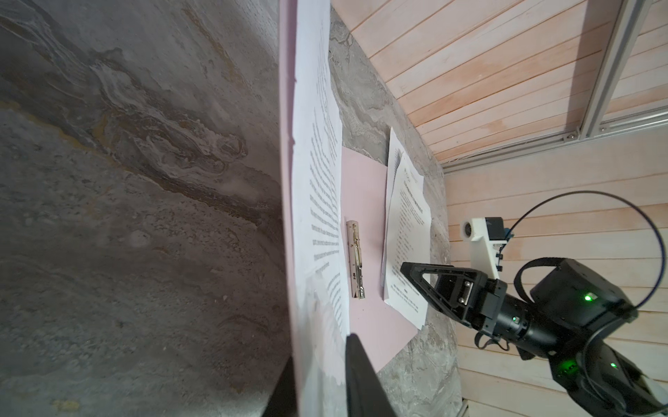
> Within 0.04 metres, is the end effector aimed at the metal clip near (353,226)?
Nope.
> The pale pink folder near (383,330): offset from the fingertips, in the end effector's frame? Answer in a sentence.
The gripper should go 0.09 metres right, 0.23 metres down and 0.19 metres forward.
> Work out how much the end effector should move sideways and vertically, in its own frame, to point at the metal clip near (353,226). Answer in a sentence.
The sideways and vertical offset from the gripper's axis to the metal clip near (353,226) is 0.04 metres right and 0.08 metres down.
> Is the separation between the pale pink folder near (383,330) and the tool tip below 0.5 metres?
Yep.
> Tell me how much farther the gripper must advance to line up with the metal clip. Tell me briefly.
About 0.23 metres.
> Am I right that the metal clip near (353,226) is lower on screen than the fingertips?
Nope.
